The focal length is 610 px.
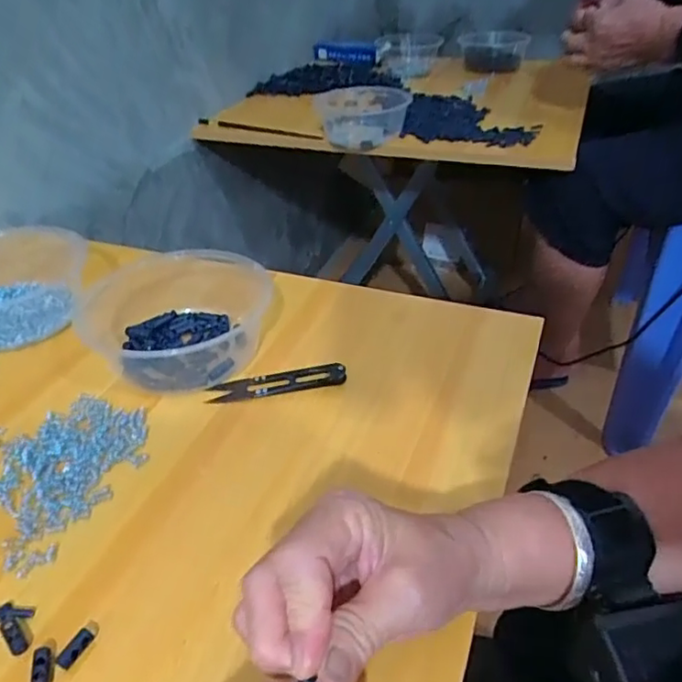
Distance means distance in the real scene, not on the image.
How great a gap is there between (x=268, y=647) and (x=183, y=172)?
0.75 meters

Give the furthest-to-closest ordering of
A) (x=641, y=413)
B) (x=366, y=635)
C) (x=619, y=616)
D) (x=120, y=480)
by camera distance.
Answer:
(x=641, y=413) → (x=120, y=480) → (x=619, y=616) → (x=366, y=635)

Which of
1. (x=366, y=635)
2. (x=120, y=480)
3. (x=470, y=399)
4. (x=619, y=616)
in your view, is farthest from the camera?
(x=470, y=399)

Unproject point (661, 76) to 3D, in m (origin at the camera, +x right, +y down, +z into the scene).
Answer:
(0.396, -0.327, 0.750)

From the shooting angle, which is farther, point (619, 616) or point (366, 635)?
point (619, 616)

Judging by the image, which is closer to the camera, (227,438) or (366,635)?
(366,635)

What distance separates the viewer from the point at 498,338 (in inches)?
18.94

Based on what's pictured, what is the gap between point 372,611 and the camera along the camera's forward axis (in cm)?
22.9

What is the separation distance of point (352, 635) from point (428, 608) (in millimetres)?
31

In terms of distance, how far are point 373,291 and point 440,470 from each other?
199 mm

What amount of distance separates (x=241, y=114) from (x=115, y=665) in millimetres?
762

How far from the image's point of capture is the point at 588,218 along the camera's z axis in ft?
2.66

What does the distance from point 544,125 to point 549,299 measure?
0.27 m

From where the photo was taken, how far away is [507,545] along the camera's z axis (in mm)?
277

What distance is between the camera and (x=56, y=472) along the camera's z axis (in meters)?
0.38

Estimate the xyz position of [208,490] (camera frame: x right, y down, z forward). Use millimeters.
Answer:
(-80, 91, 368)

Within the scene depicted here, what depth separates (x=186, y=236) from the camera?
878 mm

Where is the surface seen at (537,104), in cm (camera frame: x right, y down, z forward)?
(26.0, -31.2, 80.2)

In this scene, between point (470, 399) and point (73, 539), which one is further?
point (470, 399)

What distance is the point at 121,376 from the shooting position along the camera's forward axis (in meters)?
0.45

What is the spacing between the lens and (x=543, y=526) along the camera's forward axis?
0.29m

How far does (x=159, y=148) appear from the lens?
0.81 meters

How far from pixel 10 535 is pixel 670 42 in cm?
82.7
